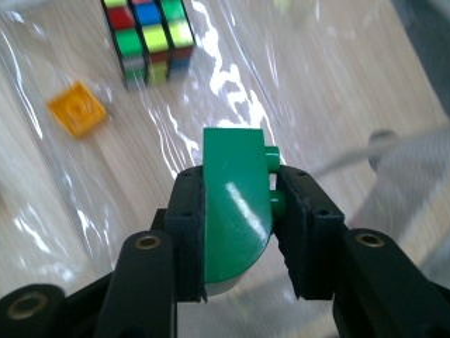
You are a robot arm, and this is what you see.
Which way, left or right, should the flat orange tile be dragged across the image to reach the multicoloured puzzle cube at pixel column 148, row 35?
Right
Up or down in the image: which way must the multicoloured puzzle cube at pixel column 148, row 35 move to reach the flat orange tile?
Down
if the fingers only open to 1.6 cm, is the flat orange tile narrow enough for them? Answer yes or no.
No
